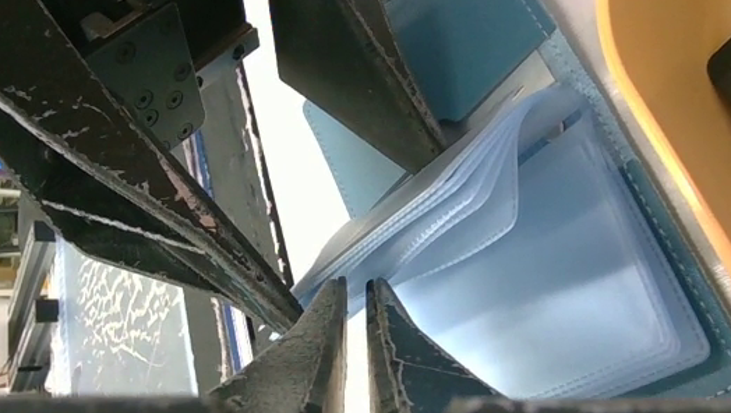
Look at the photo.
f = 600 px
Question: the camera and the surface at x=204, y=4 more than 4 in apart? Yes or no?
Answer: yes

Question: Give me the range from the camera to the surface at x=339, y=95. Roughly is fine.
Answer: ~20 cm

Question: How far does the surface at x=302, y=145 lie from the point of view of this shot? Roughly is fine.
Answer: ~28 cm

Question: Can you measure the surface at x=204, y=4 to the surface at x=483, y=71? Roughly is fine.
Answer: ~9 cm

